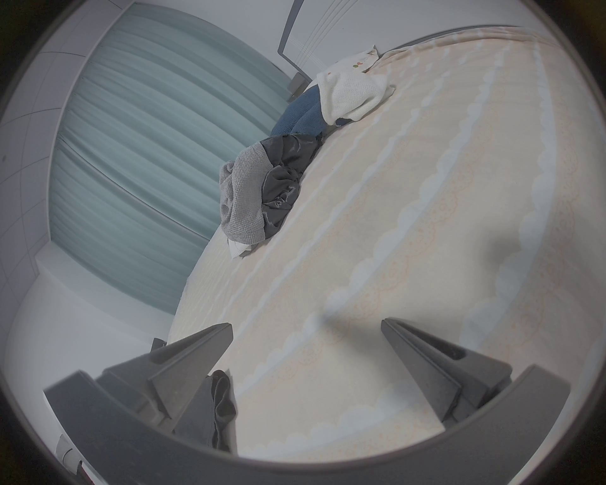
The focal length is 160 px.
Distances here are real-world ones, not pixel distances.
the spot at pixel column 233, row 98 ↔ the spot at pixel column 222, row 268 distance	143.6 centimeters
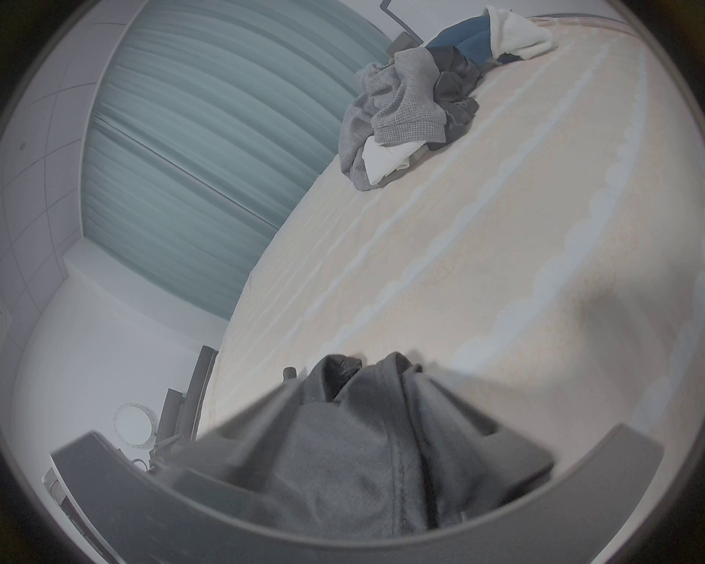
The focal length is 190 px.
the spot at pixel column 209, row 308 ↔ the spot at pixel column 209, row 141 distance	192.3 centimeters
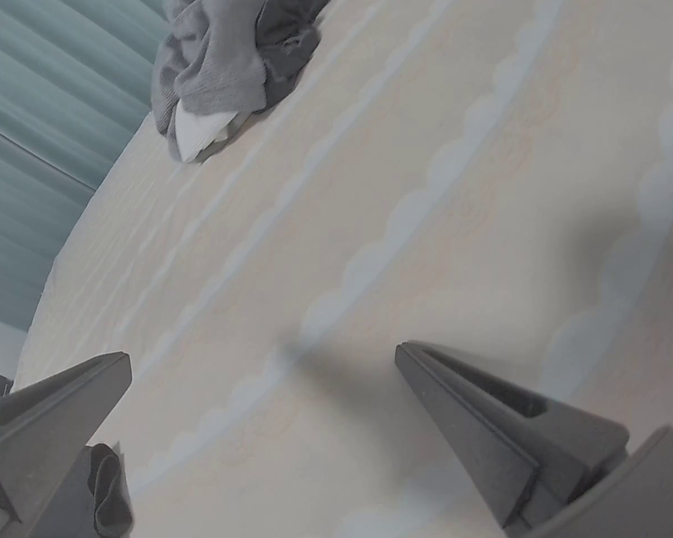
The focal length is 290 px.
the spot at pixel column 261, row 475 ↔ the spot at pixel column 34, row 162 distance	184.9 centimeters
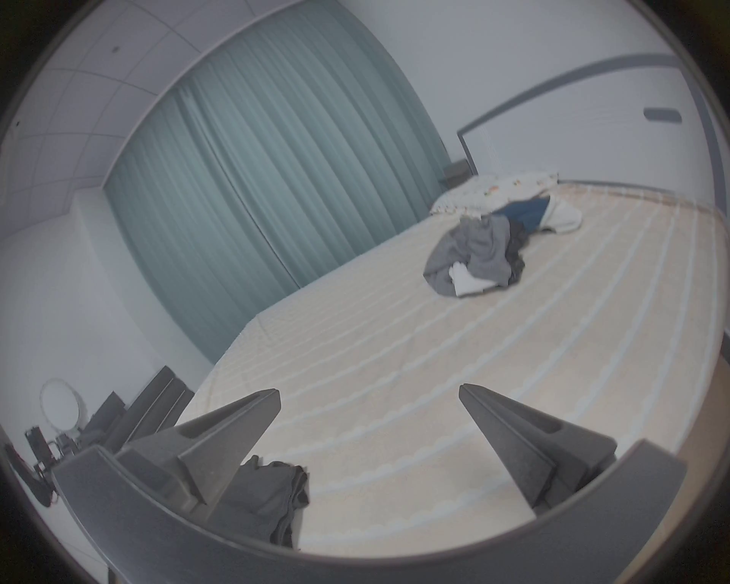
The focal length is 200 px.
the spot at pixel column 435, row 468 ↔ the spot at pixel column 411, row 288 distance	47.1 centimeters
